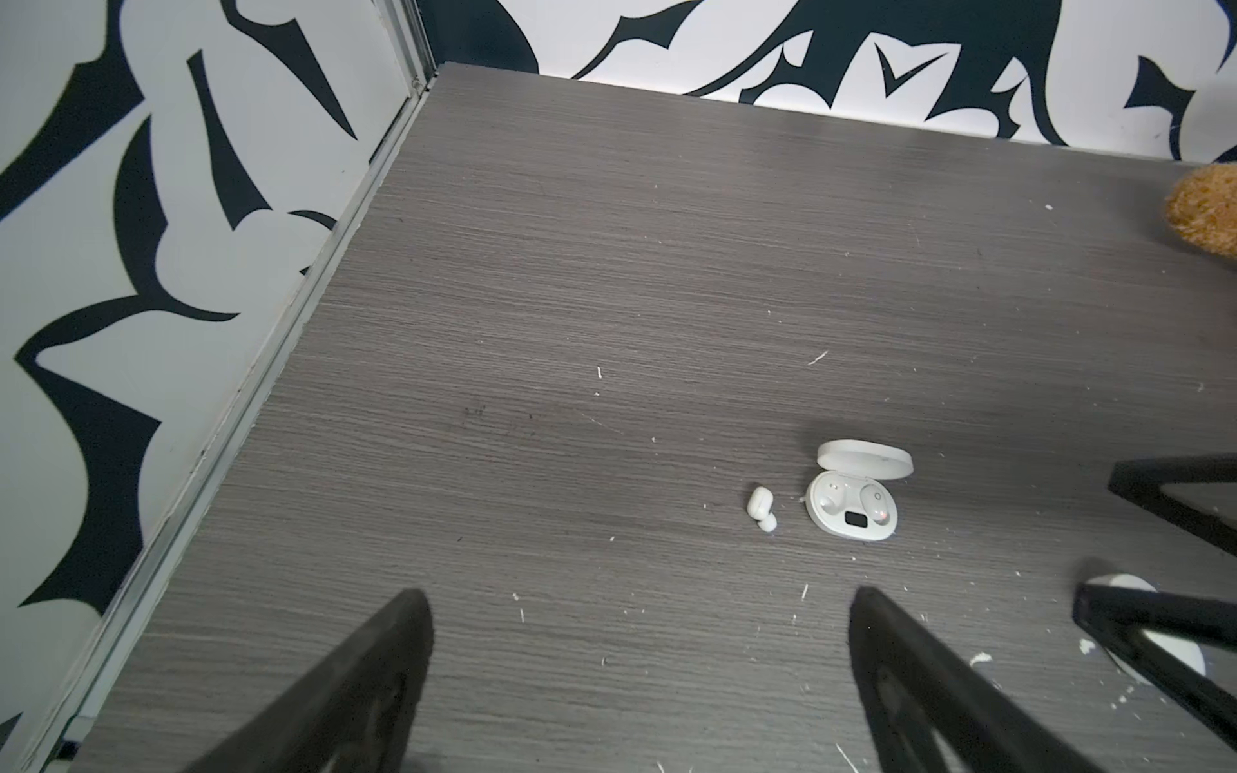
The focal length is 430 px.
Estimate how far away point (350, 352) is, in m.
0.35
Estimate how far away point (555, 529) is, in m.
0.30
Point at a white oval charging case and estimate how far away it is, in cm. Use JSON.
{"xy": [852, 508], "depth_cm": 29.7}
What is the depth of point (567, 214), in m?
0.43
